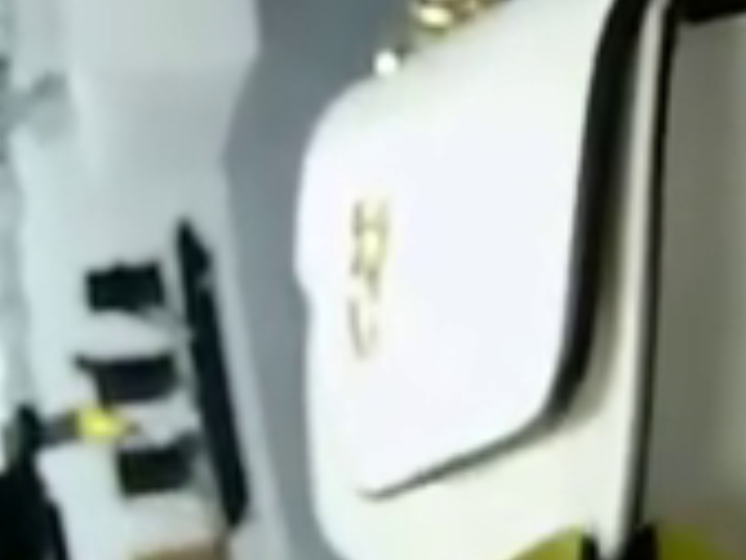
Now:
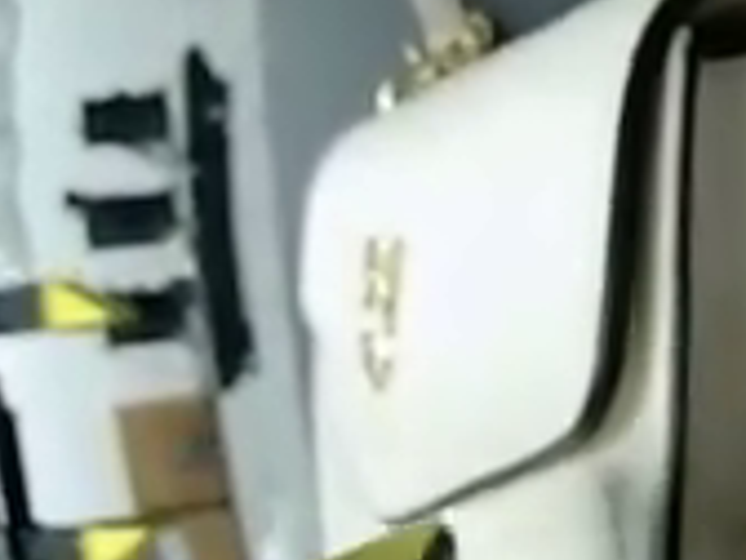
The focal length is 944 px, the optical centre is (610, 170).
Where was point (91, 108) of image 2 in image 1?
[93, 279]
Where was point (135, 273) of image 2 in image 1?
[143, 429]
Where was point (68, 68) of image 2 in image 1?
[70, 243]
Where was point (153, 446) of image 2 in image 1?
out of view
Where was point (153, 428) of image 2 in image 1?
out of view
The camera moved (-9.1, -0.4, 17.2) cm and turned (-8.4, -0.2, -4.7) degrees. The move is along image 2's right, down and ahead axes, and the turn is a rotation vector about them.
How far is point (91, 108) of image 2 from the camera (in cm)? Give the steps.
In image 1: (93, 279)
Lens distortion: too large to triangulate
Estimated depth ≈ 182.4 cm
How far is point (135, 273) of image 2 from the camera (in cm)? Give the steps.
In image 1: (143, 429)
Lens distortion: too large to triangulate
Estimated depth ≈ 213.3 cm
